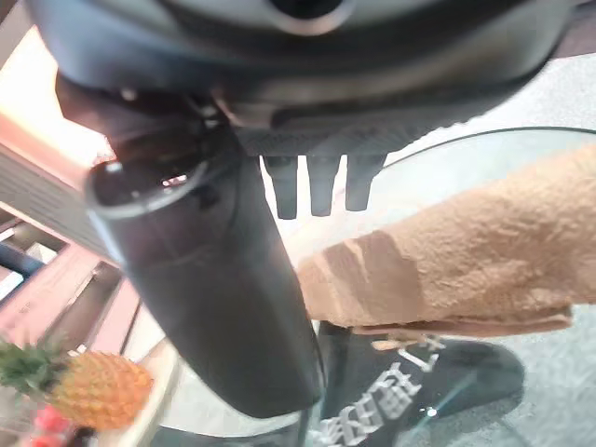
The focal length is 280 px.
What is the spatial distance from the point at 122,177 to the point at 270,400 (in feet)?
0.284

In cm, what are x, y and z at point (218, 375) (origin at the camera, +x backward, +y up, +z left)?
(-8.8, -4.5, 2.4)

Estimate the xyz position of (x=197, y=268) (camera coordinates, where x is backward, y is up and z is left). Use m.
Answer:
(-0.068, -0.009, 0.023)

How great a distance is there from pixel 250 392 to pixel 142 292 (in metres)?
0.052

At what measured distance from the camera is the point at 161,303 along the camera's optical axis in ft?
0.232

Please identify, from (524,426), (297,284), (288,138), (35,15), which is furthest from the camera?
(524,426)

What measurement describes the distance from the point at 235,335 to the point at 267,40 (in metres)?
0.071

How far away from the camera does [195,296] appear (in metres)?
0.071

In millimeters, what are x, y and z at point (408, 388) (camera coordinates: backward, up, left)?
(-176, -99, -71)

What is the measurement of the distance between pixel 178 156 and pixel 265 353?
0.207ft

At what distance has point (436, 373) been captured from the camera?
169 mm

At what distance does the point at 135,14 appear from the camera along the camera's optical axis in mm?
41

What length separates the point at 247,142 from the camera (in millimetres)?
65

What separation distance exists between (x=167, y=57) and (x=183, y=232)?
0.108ft

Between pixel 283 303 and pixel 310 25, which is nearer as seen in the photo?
pixel 310 25

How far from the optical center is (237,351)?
84mm

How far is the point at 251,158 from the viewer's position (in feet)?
0.216

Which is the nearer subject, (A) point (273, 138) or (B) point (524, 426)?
(A) point (273, 138)

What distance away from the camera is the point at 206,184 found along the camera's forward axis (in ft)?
0.197

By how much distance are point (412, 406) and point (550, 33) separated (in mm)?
187

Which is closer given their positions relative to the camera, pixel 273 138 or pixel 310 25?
pixel 310 25

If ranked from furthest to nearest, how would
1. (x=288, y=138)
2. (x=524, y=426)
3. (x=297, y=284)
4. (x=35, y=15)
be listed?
(x=524, y=426) → (x=297, y=284) → (x=288, y=138) → (x=35, y=15)

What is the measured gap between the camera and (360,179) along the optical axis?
0.323 ft
